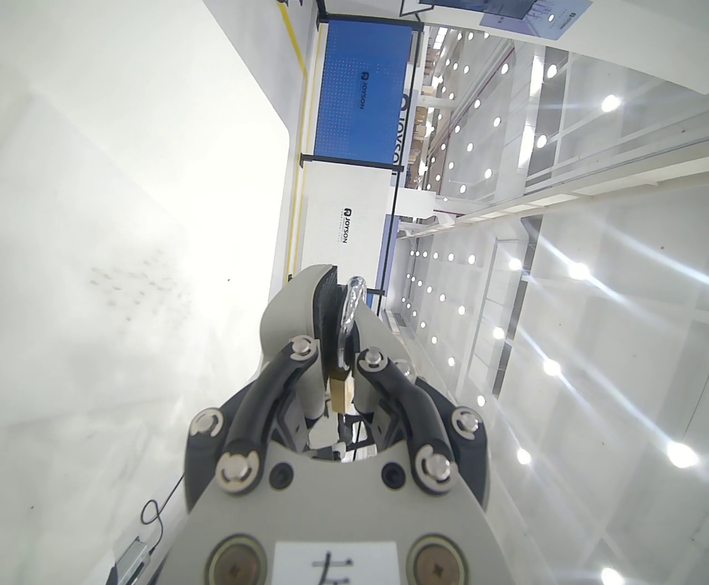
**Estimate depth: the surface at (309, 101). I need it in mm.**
2816 mm

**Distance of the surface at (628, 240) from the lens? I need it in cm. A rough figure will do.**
326 cm

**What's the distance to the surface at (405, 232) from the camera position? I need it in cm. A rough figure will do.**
712 cm

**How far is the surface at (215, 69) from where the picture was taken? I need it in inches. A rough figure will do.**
12 in

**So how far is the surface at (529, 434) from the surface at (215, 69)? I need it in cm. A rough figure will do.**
594 cm

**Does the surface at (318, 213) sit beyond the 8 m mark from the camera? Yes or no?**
No

